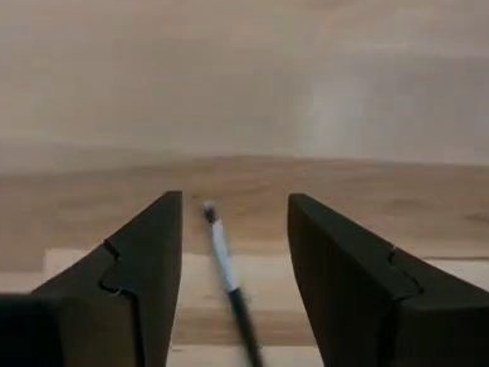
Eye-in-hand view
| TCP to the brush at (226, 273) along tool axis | 58 mm. |
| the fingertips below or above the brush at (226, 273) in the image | Above. |
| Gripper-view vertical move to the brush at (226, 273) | Down. |
